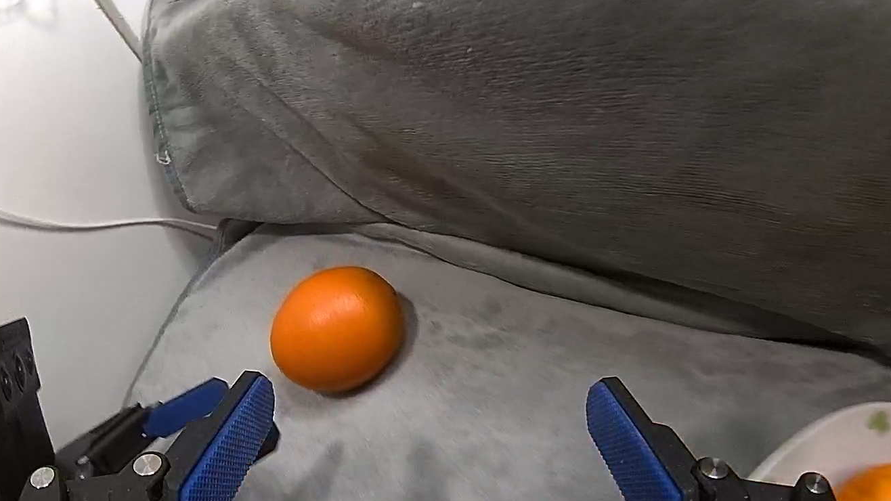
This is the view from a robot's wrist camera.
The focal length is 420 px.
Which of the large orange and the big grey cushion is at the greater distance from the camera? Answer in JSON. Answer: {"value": "large orange"}
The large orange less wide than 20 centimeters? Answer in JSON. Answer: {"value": true}
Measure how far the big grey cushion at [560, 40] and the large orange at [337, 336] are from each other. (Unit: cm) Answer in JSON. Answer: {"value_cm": 16.2}
